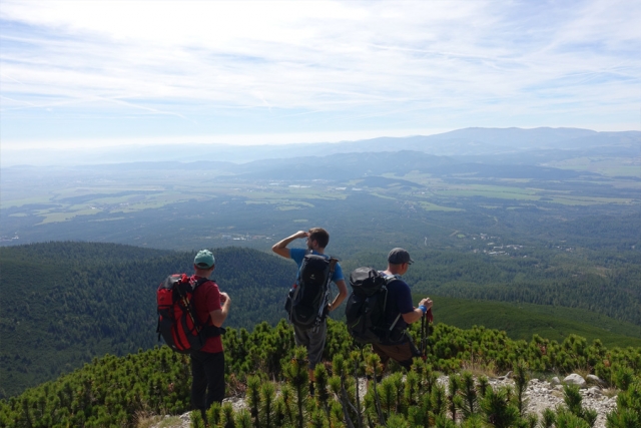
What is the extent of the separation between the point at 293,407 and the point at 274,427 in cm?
33

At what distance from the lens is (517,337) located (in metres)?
70.9

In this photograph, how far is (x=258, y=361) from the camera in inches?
388

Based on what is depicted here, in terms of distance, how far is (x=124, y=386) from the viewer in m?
10.3

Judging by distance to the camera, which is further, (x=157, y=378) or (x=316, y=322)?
(x=157, y=378)

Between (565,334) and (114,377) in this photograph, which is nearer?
(114,377)

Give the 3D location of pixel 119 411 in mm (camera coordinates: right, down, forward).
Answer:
(-4800, 4716, 8836)

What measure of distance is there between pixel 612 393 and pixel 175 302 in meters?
7.80

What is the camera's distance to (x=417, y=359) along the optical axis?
5.39 metres

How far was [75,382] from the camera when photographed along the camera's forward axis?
11.0 metres

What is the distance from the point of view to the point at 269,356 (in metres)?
9.65

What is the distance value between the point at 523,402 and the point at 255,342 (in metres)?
7.84

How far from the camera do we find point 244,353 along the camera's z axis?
35.2 feet

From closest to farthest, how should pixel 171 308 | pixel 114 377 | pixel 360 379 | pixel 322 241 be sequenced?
pixel 171 308, pixel 322 241, pixel 360 379, pixel 114 377

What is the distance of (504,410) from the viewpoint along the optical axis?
3.85 metres

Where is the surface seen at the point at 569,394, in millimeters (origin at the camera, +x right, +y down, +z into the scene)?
(2775, 2010, 4121)

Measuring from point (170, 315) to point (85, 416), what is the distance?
6.54m

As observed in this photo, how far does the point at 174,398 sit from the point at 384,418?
6668 mm

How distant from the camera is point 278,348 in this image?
31.9ft

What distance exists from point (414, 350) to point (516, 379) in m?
1.90

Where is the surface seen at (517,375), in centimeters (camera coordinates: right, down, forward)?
(246, 201, 461)

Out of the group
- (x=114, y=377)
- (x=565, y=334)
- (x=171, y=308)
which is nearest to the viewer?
(x=171, y=308)

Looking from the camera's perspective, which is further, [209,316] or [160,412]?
[160,412]
